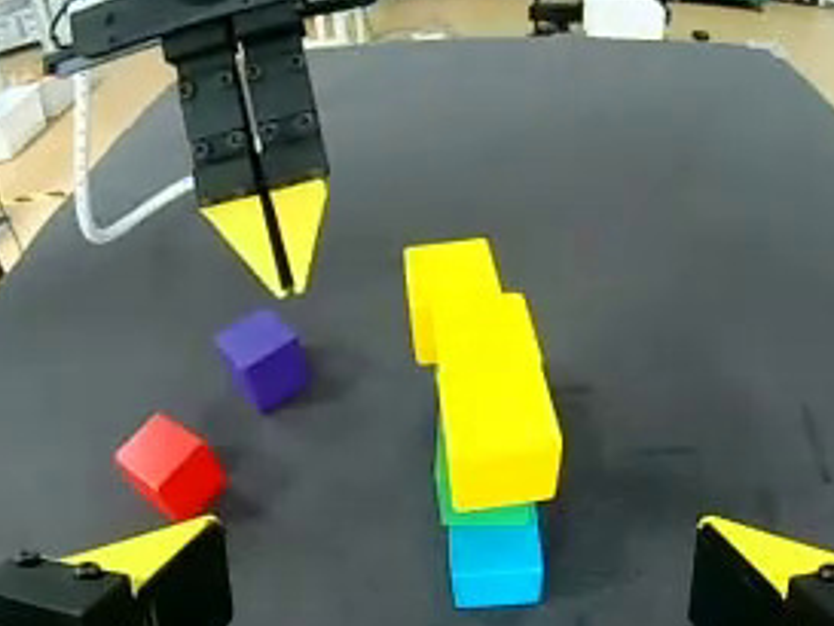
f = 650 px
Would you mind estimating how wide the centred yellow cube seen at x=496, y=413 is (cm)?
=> 3 centimetres
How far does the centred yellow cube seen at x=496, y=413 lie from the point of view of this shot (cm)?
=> 17 centimetres
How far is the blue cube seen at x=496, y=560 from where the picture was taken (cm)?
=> 20 centimetres
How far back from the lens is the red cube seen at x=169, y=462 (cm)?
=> 23 centimetres
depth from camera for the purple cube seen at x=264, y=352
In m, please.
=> 0.27 metres
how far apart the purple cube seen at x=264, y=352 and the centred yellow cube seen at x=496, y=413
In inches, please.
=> 6 inches
